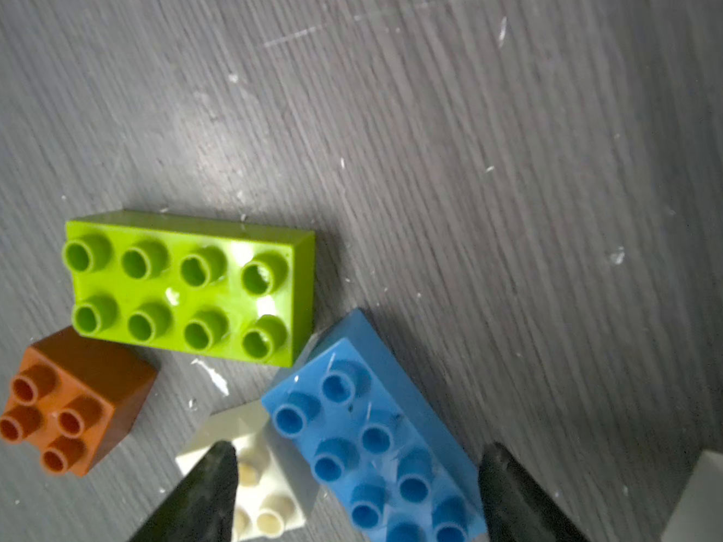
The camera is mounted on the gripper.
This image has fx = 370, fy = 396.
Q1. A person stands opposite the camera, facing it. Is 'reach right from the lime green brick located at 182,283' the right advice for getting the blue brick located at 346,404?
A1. No

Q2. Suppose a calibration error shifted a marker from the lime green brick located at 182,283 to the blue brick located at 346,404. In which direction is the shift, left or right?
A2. Right

